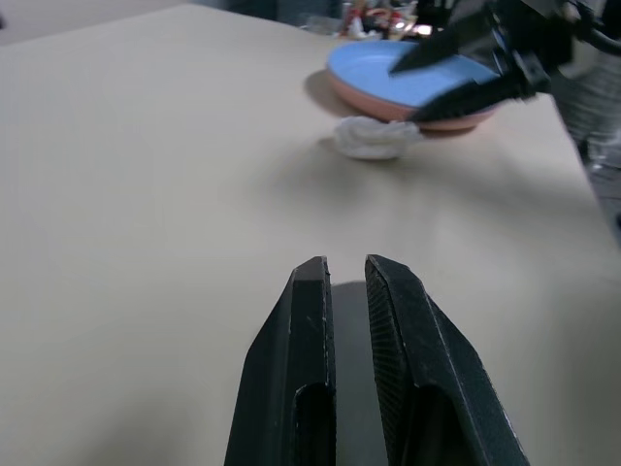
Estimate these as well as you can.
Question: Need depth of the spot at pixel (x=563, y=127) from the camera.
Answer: 16.7 in, roughly.

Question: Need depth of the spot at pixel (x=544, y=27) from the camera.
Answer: 9.2 in, roughly.

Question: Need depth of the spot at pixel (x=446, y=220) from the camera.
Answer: 10.0 in, roughly.

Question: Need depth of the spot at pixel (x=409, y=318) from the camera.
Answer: 2.7 in, roughly.

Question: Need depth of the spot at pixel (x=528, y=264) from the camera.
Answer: 9.1 in, roughly.

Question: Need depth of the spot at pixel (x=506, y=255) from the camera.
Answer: 9.3 in, roughly.

